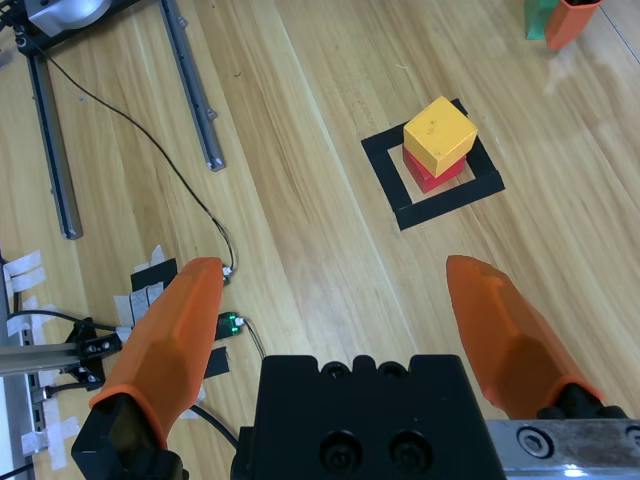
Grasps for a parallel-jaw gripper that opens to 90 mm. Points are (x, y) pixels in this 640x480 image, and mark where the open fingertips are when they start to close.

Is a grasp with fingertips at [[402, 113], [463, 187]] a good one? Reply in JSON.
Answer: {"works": true}

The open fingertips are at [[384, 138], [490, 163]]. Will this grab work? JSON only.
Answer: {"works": true}

